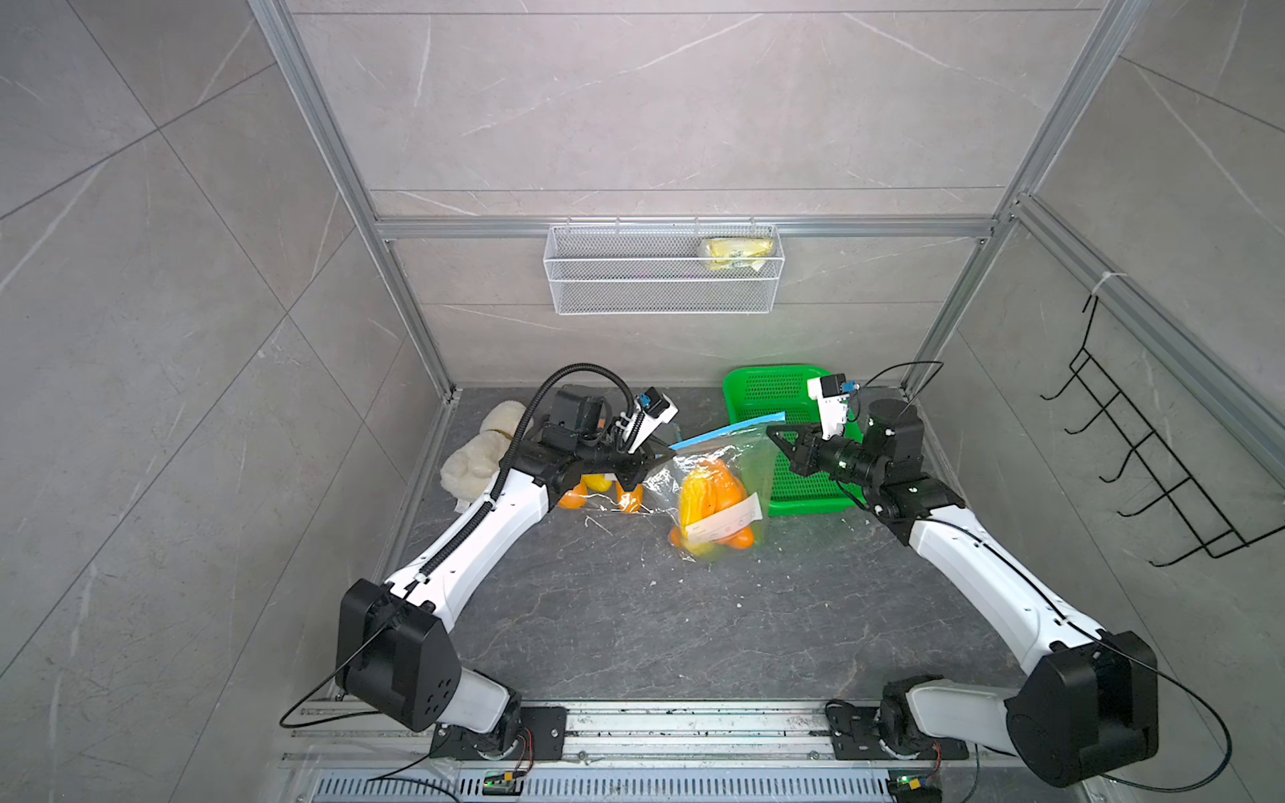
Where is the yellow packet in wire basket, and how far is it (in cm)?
(725, 253), 86.4 cm
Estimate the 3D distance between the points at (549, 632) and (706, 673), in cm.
27.8
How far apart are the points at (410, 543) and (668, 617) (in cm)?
53.2
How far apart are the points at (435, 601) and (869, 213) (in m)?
0.958
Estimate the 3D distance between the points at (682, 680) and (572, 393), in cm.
52.2
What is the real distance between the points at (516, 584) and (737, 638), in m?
0.414
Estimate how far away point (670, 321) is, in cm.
112.2
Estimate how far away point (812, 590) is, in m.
0.904
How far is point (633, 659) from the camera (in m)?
0.824
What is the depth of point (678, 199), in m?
0.908
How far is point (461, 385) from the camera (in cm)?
126.2
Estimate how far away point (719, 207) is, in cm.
92.4
